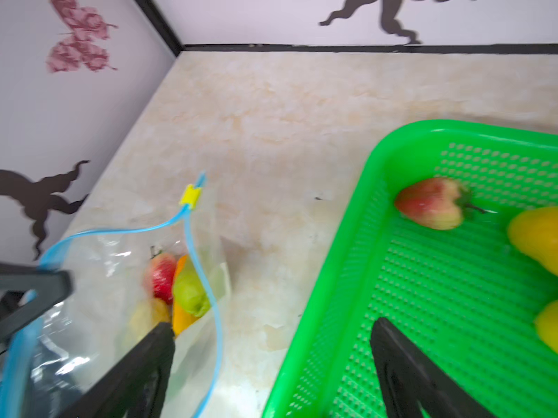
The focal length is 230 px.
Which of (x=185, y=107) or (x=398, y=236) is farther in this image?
(x=185, y=107)

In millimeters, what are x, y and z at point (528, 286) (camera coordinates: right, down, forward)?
(257, 75, 255)

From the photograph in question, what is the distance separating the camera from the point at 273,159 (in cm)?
41.9

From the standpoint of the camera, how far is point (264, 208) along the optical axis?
15.37 inches

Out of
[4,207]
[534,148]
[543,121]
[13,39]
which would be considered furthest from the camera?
[4,207]

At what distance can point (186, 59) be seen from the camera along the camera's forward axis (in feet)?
2.070

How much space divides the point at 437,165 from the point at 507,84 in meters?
0.192

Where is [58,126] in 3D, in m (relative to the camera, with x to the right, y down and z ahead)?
(-0.514, -0.180, 0.523)

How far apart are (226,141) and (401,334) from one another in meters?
0.449

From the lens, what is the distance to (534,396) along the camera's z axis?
0.750 ft

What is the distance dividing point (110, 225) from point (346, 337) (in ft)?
1.632

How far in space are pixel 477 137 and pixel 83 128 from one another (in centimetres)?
76.8

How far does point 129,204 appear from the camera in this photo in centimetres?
49.8

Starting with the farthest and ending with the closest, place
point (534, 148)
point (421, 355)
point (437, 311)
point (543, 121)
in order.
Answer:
point (543, 121) > point (437, 311) > point (534, 148) > point (421, 355)

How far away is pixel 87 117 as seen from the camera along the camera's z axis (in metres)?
0.564

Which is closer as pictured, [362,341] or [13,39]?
[362,341]

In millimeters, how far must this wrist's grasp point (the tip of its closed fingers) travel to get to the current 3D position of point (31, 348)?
163

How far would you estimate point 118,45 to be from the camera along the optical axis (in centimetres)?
57.4

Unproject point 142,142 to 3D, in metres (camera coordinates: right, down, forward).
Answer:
(-0.335, -0.153, 0.559)

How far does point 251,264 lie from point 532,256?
320mm

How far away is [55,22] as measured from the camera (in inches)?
18.39

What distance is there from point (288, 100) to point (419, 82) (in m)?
0.223

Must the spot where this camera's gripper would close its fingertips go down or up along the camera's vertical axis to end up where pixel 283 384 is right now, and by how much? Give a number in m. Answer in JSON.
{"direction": "down", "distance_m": 0.099}

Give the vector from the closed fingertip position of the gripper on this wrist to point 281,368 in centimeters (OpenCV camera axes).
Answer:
(0.6, 8.9, 12.3)

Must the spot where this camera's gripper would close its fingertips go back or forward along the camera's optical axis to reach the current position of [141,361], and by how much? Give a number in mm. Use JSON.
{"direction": "back", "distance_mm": 22}

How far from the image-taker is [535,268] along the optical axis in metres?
0.258
